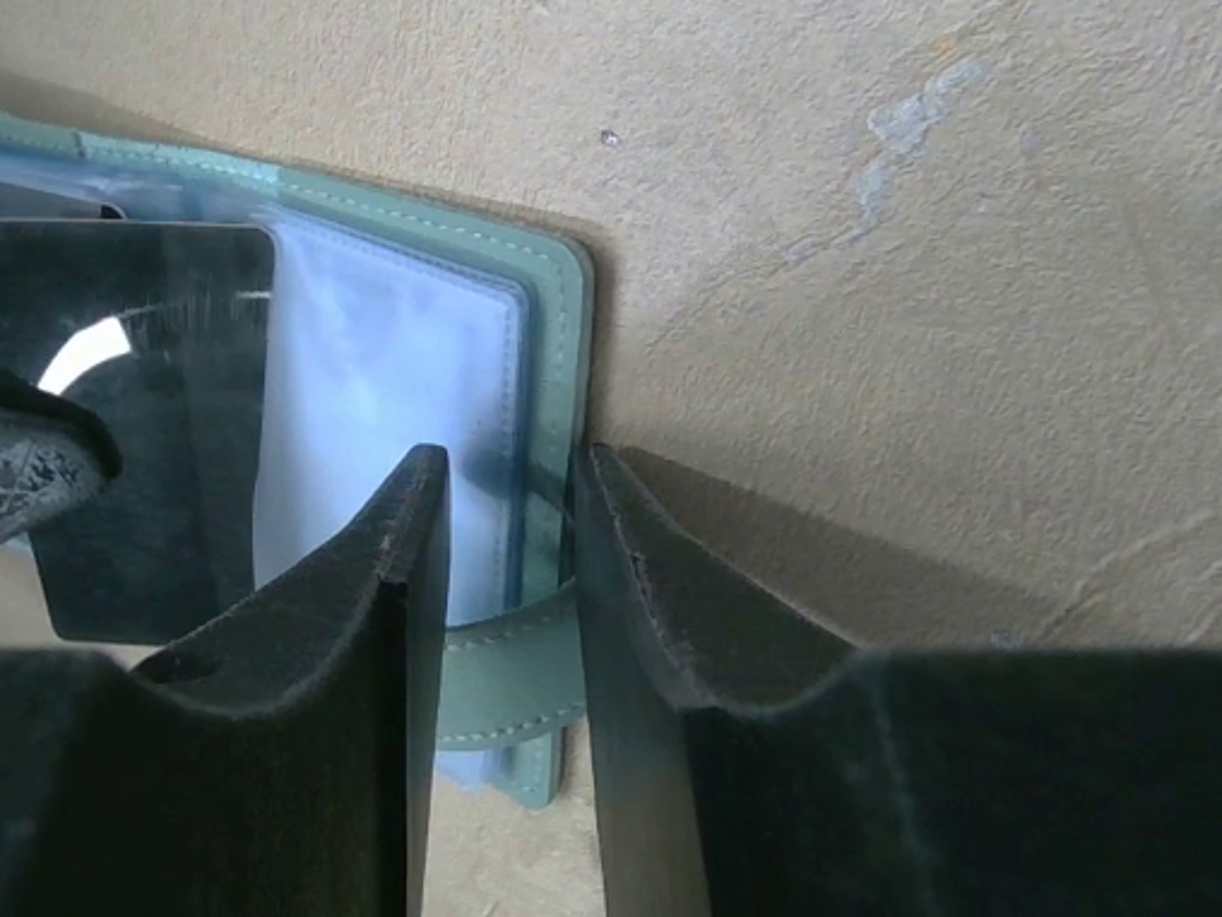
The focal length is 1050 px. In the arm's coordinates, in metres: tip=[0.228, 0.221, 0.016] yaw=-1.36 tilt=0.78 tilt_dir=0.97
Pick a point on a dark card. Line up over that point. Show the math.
Dark card: at (131, 424)
Going straight down, the gripper lands at: (517, 457)
Offset right in the image ≈ -0.081 m
Offset up in the image ≈ -0.012 m, after correcting for the viewing angle (in raw pixels, the point is above the landing spot)
Image right, in the arm's axes = (cos(yaw), sin(yaw)) = (cos(-1.36), sin(-1.36)) = (0.209, -0.978)
Image up, in the arm's axes = (-sin(yaw), cos(yaw)) = (0.978, 0.209)
Move = offset right × image right + offset up × image up = -0.081 × (0.209, -0.978) + (-0.012) × (0.978, 0.209) = (-0.029, 0.077) m
Goal = tip + move = (0.228, 0.221) + (-0.029, 0.077) = (0.199, 0.298) m
Distance to move = √((-0.029)² + 0.077²) = 0.082 m
Lined up before the move (within 0.02 m)? 0.082 ≥ 0.02, so no
